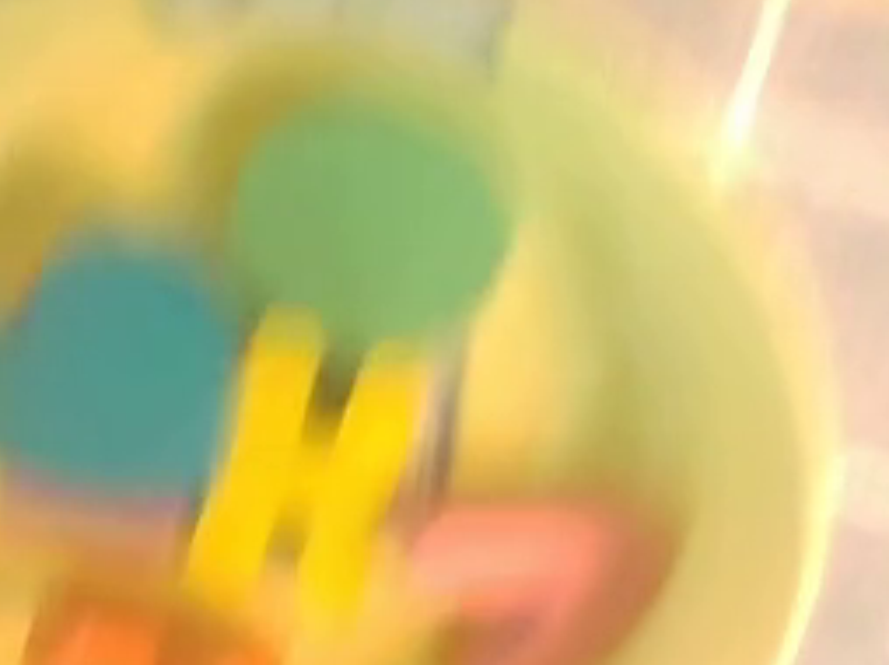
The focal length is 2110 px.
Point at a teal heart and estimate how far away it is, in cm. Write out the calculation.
Position in the image: (99, 390)
Opposite edges: (62, 486), (116, 236)
Size in pixels = √((116 - 62)² + (486 - 236)²) = 256 px
Actual size ≈ 3.0 cm
Depth = focal length · actual size / size in pixels = 2110 · 3.0 / 256 = 24.7 cm
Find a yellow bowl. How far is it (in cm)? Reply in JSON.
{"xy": [642, 358], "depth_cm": 26.2}
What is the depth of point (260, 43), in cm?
25.1
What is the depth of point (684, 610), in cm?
25.2
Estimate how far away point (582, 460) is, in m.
0.268
